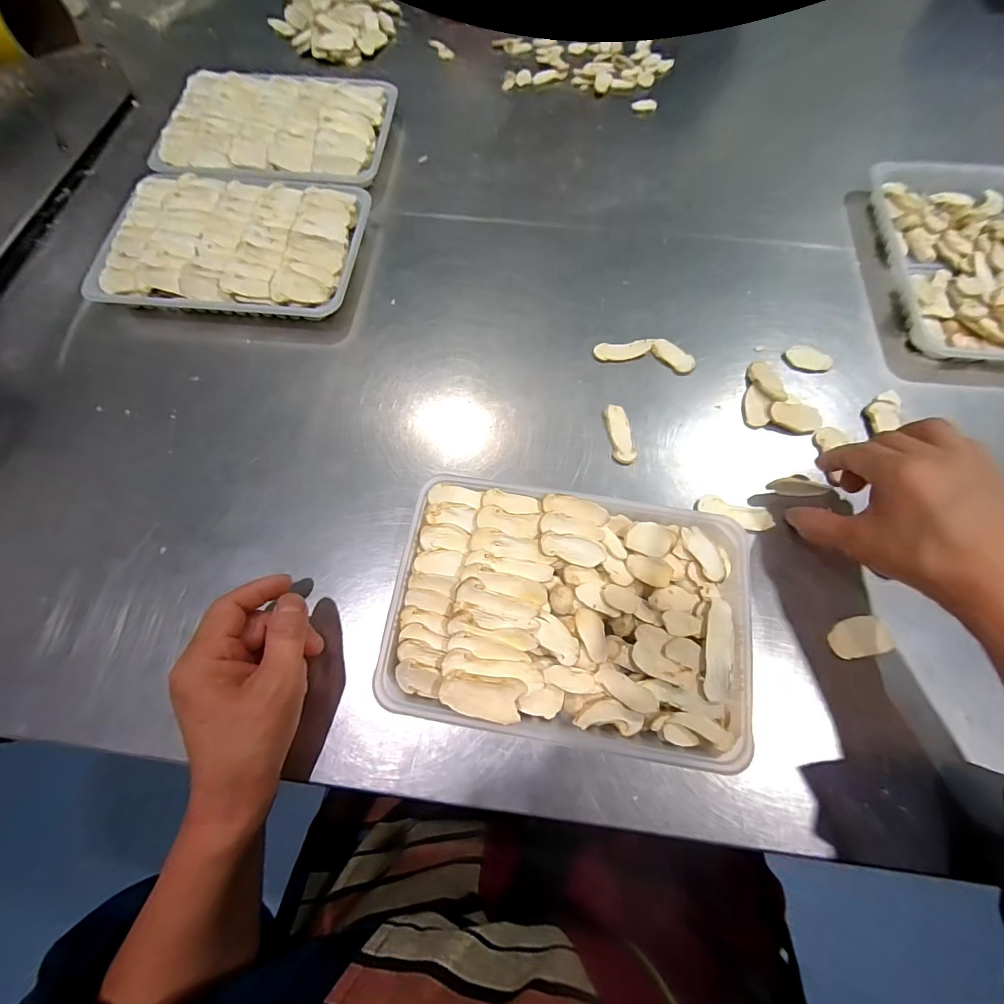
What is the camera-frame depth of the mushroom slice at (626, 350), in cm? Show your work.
Opposite edges: (592, 353), (651, 348)
Physical size across the line of sight: about 5.3 cm
Apparent size = sqrt((651 - 592)^2 + (353 - 348)^2) = 59 px
Focal length: about 430 px
Distance = focal length * physical size / apparent size = 430 * 5.3 / 59 = 38.6 cm
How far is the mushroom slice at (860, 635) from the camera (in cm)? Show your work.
Opposite edges: (827, 643), (888, 633)
Physical size across the line of sight: about 4.2 cm
Apparent size = sqrt((888 - 827)^2 + (643 - 633)^2) = 62 px
Distance = focal length * physical size / apparent size = 430 * 4.2 / 62 = 29.1 cm
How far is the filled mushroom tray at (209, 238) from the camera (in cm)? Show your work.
Opposite edges: (107, 234), (356, 258)
Physical size across the line of sight: about 23.9 cm
Apparent size = sqrt((356 - 107)^2 + (258 - 234)^2) = 250 px
Distance = focal length * physical size / apparent size = 430 * 23.9 / 250 = 41.1 cm
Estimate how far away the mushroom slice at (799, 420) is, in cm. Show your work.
Opposite edges: (769, 414), (822, 422)
Physical size across the line of sight: about 4.4 cm
Apparent size = sqrt((822 - 769)^2 + (422 - 414)^2) = 54 px
Distance = focal length * physical size / apparent size = 430 * 4.4 / 54 = 35.0 cm
